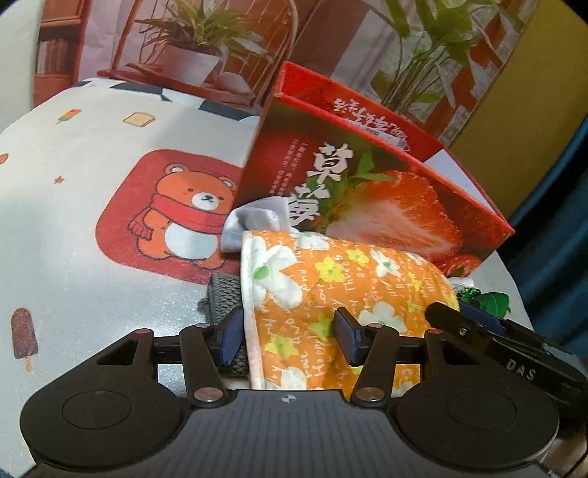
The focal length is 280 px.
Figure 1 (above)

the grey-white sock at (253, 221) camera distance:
0.217 metres
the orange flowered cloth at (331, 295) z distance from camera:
0.159 metres
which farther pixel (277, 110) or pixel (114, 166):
pixel (114, 166)
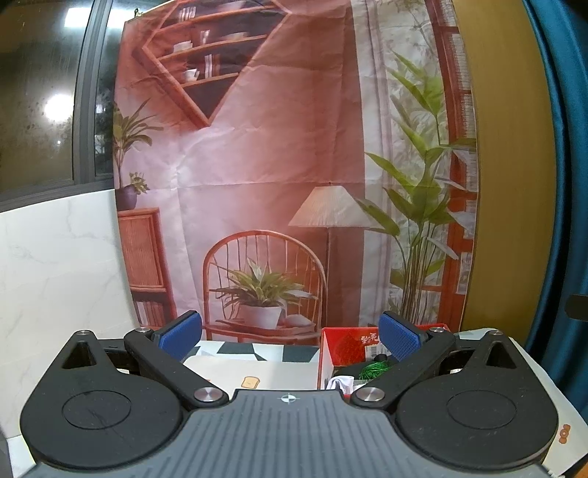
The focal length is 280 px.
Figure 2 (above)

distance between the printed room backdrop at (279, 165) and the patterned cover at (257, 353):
0.527 metres
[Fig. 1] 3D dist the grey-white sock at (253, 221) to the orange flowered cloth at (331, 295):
0.092 metres
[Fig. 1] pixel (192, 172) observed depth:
0.277 metres
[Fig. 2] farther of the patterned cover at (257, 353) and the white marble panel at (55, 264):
the white marble panel
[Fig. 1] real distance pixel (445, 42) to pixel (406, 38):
0.106 metres
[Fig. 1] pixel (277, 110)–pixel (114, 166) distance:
0.183 metres
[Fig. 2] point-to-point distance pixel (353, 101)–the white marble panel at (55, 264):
1.254 metres
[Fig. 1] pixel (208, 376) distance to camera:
0.066 metres
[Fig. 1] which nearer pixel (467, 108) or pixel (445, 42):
pixel (445, 42)
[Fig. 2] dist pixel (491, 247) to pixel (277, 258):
0.690 metres
